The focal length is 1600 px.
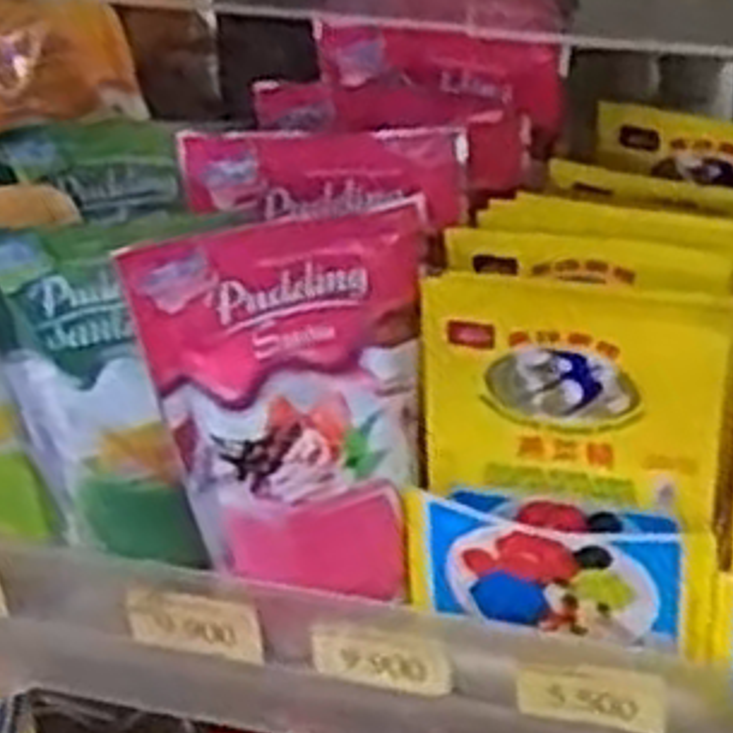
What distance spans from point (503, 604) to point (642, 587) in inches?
2.03

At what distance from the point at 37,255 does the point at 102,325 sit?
0.03m

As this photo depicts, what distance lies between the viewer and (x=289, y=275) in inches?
20.61

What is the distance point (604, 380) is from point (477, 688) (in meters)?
0.12

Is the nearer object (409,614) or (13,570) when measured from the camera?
(409,614)

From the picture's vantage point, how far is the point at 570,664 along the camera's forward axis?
54.3 centimetres

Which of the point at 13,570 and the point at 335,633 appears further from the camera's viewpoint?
the point at 13,570

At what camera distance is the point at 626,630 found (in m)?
0.54

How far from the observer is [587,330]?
0.52 metres

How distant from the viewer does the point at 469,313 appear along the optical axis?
0.53 m

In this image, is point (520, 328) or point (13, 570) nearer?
point (520, 328)

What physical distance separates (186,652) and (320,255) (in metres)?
0.18

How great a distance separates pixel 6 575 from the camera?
2.077 feet

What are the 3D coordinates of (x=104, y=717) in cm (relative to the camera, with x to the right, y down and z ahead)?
(-12.8, 17.1, 77.9)

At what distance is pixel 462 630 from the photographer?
0.56 metres

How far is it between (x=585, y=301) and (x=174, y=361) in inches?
5.40

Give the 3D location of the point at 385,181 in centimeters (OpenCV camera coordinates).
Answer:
(0.7, -6.3, 56.1)

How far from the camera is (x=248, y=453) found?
0.55 m

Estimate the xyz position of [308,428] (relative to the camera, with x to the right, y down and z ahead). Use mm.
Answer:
(-19, 21, 545)

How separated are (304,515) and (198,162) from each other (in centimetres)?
13.0

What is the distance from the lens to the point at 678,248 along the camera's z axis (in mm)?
545
